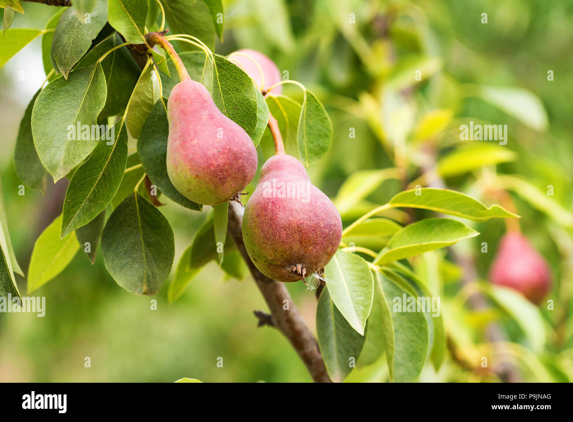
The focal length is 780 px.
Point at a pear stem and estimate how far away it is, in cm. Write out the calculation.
Position in the image: (169, 51)
Edges: (152, 32), (190, 80)
Apparent size = sqrt((190 - 152)**2 + (80 - 32)**2) = 61 px
Real size ~ 3.6 cm
Depth = focal length * real size / apparent size = 780 * 3.6 / 61 = 46.0 cm
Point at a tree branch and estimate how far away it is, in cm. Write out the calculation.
Position in the image: (281, 305)
Edges: (229, 202), (324, 381)
Apparent size = sqrt((324 - 229)**2 + (381 - 202)**2) = 203 px
Real size ~ 14.7 cm
Depth = focal length * real size / apparent size = 780 * 14.7 / 203 = 56.5 cm
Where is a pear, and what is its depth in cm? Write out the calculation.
Position in the image: (289, 222)
Edges: (279, 154), (298, 280)
Apparent size = sqrt((298 - 279)**2 + (280 - 154)**2) = 127 px
Real size ~ 7.4 cm
Depth = focal length * real size / apparent size = 780 * 7.4 / 127 = 45.4 cm
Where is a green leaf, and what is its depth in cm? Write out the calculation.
Position in the image: (448, 203)
Edges: (395, 196), (517, 216)
Apparent size = sqrt((517 - 395)**2 + (216 - 196)**2) = 124 px
Real size ~ 8.9 cm
Depth = focal length * real size / apparent size = 780 * 8.9 / 124 = 56.0 cm
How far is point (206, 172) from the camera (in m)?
0.42
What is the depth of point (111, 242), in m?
0.50
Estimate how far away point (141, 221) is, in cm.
51.0
